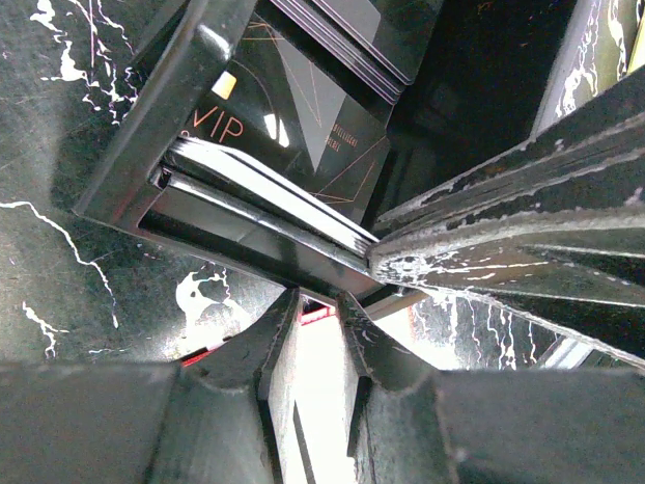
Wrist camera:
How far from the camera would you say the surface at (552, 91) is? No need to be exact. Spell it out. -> fifteen centimetres
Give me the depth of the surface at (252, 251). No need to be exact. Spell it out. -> twelve centimetres
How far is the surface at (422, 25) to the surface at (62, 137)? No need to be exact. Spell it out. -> fifteen centimetres
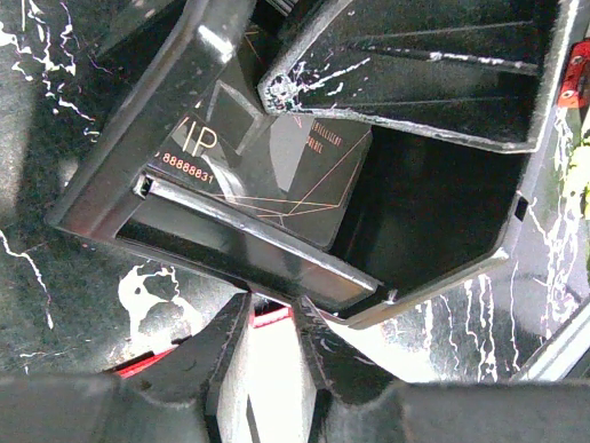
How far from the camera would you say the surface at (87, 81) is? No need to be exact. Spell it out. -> thirteen centimetres
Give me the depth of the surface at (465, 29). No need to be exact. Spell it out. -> eleven centimetres
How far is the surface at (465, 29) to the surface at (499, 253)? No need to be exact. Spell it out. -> six centimetres
